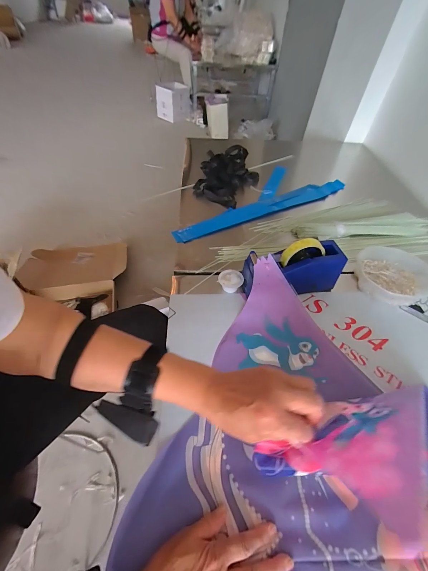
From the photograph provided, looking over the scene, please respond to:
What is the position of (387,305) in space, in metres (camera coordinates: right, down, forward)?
(0.374, 0.043, 0.551)

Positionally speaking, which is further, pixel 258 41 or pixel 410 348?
pixel 258 41

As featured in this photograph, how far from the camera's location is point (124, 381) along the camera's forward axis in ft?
0.944

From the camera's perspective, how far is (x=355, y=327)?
521 mm

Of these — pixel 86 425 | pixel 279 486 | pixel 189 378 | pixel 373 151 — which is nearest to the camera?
pixel 189 378

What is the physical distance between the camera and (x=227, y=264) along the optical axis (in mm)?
623

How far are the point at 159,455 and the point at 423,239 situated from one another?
32.76 inches

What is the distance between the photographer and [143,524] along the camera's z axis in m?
0.322

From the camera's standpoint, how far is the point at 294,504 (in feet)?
1.108

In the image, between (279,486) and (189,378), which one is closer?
(189,378)

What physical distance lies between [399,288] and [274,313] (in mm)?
300

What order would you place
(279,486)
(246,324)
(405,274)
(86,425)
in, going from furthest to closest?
1. (86,425)
2. (405,274)
3. (246,324)
4. (279,486)

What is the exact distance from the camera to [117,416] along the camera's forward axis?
28.7 centimetres

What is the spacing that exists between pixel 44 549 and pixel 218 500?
0.589 meters

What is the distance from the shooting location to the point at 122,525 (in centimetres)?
32.2

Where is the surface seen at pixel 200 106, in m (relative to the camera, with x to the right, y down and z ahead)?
(-0.116, -1.549, 2.208)

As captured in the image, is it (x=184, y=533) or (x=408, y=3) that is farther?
(x=408, y=3)

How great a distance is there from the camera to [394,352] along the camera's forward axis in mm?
496

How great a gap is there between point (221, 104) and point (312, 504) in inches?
94.83

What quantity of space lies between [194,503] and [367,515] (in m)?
0.224

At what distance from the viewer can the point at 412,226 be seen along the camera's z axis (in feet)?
2.359

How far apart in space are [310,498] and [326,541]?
42 mm

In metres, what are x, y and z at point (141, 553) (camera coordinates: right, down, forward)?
(-0.086, 0.319, 0.304)
